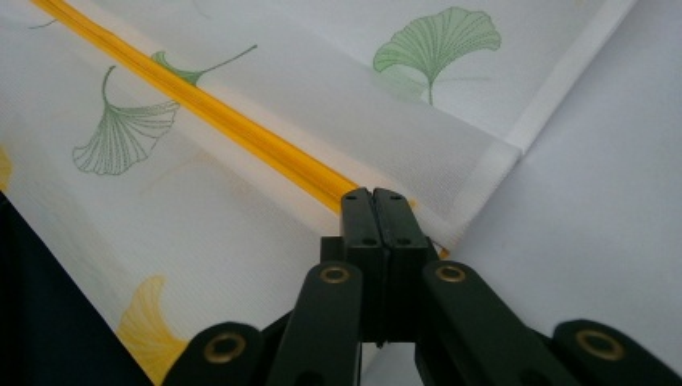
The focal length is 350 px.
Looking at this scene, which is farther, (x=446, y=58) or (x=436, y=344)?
(x=446, y=58)

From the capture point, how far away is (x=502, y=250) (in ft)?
0.443

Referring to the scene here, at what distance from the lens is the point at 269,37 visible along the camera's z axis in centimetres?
19.3

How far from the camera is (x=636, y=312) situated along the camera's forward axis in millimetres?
123

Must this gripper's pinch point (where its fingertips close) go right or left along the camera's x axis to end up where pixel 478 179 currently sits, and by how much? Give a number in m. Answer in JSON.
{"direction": "right", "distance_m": 0.045}

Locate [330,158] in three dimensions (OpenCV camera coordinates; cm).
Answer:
(-0.4, -1.6, 15.6)

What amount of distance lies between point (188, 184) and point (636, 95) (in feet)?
0.689

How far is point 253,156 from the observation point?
6.38 inches

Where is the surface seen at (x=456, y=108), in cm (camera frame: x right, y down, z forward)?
(5.4, -4.0, 16.2)

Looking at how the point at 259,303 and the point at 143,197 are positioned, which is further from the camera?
the point at 143,197

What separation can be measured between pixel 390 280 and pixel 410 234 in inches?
0.49

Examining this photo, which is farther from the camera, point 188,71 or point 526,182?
point 188,71

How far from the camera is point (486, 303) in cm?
6.1

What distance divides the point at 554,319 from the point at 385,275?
8.4cm

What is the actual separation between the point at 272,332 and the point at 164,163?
0.131m

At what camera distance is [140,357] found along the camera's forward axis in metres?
0.113

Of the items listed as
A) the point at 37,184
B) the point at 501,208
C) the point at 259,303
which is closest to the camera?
the point at 259,303

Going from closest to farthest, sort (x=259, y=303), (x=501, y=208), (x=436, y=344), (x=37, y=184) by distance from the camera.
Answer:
(x=436, y=344), (x=259, y=303), (x=501, y=208), (x=37, y=184)

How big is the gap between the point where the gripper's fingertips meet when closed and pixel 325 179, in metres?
0.039

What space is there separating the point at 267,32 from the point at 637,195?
7.60 inches

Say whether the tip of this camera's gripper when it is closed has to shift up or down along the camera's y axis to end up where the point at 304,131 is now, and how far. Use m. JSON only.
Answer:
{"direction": "up", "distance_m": 0.038}

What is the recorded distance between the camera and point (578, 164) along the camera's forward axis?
14.7 cm

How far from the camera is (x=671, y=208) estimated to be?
138 mm

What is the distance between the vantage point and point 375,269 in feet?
0.259

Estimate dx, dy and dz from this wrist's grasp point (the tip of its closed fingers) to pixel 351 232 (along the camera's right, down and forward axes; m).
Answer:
(-0.006, 0.001, -0.028)

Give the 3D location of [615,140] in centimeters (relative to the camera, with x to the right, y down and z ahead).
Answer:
(12.0, -2.3, 15.1)

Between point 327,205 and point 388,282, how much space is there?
6.4 centimetres
